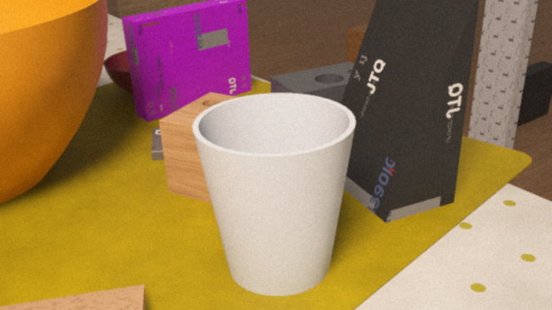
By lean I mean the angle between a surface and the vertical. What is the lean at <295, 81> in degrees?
Around 90 deg.

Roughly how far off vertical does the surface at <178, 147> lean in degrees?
Around 0 deg.

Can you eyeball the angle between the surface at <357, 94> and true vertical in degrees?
Around 21 deg.

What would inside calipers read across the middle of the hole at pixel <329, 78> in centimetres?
Around 2.4 cm.

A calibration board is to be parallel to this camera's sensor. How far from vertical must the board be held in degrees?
Around 26 deg.

